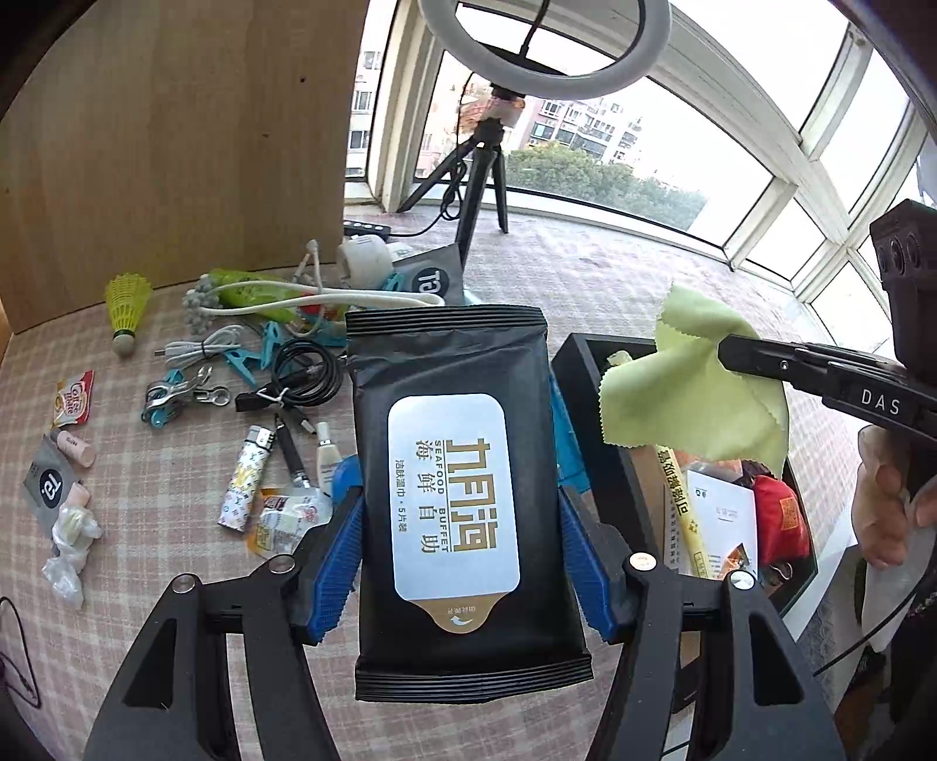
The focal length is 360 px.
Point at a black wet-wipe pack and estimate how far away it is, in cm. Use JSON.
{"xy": [454, 486], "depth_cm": 11.2}
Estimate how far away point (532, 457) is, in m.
0.118
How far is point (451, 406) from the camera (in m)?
0.122
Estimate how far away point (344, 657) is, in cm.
18.4
